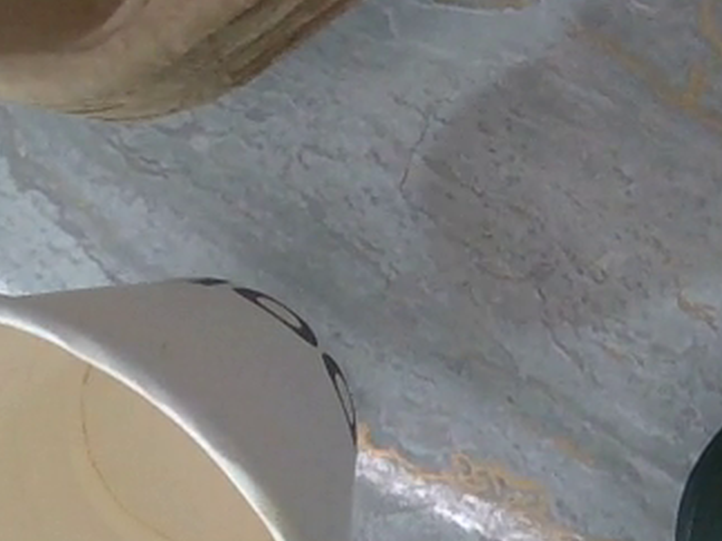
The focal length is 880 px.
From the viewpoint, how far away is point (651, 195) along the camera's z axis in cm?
21.4

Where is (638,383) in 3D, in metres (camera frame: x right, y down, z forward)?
(0.069, 0.029, 0.221)

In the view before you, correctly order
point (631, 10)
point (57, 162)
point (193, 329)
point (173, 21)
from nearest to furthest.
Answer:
point (193, 329)
point (173, 21)
point (631, 10)
point (57, 162)

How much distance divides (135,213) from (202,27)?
0.339ft

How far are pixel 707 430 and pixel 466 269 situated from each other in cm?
7.3

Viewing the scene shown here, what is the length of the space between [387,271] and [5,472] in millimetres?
109

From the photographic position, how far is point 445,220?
221 millimetres

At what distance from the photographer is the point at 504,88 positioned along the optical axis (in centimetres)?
21.5

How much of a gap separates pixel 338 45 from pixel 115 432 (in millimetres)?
109

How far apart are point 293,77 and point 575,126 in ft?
0.229

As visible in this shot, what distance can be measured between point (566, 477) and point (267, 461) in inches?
6.13

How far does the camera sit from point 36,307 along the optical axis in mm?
86

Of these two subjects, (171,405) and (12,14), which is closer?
(171,405)

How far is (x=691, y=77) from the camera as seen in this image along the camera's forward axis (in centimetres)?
20.9

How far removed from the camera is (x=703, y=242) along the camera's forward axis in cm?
21.4

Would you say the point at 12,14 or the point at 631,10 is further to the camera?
the point at 631,10

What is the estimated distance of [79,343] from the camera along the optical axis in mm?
83

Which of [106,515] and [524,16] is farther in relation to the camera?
[524,16]

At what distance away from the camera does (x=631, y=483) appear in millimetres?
224

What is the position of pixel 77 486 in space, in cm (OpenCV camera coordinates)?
(-5.4, 4.1, 16.1)

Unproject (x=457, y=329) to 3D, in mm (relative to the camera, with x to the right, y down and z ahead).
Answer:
(24, 15, 225)

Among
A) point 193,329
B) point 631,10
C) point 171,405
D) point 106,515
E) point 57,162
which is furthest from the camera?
point 57,162

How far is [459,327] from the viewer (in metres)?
0.224
